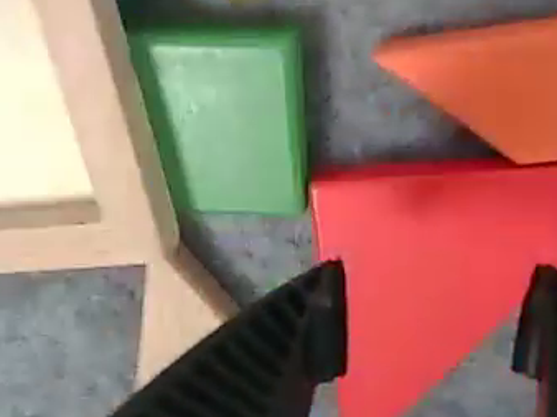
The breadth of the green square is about 2.8cm.
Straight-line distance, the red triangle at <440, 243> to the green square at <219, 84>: 5.2cm.
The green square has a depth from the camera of 13.5cm.
